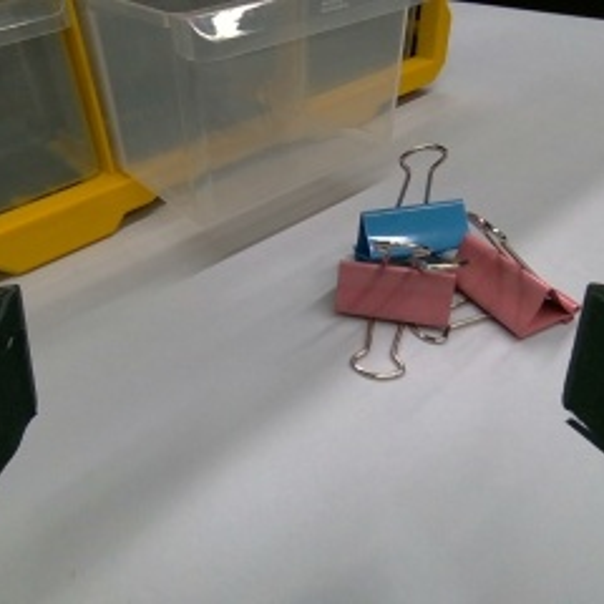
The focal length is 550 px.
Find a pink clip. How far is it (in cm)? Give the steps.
Position in the image: (401, 295)
Edge pixels: (339, 287), (452, 299)
Size in the image = sqrt((452 - 339)^2 + (299 - 287)^2) = 114 px
Real size: about 4.0 cm
Depth = focal length * real size / size in the image = 550 * 4.0 / 114 = 19.3 cm
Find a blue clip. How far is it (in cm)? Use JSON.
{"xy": [401, 232], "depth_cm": 21.6}
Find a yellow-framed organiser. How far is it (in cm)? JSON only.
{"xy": [36, 232], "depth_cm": 24.2}
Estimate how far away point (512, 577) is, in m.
0.13
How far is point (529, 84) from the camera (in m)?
0.40
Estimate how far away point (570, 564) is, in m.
0.13
